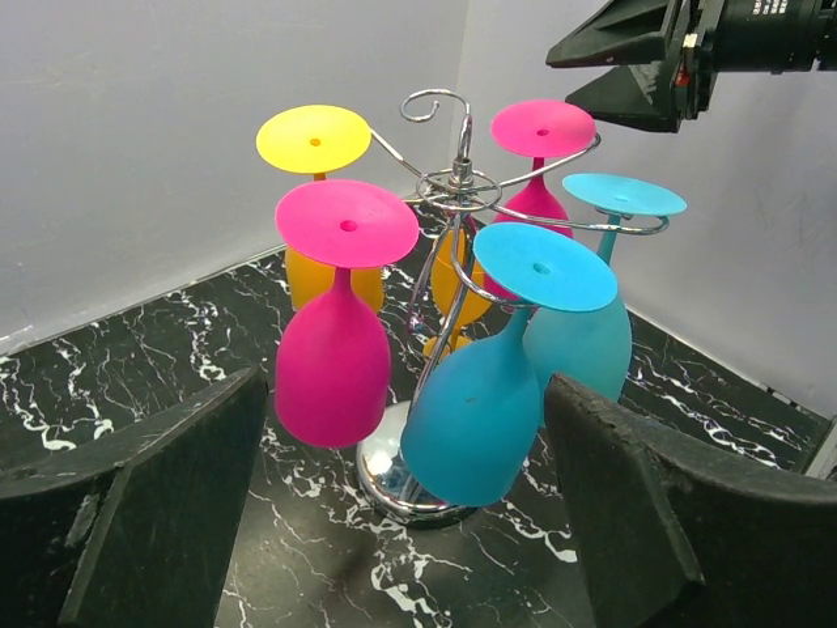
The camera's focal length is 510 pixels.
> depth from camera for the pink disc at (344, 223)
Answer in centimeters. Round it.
Around 28 centimetres.
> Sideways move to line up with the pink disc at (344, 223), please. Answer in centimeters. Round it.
3 centimetres to the left.
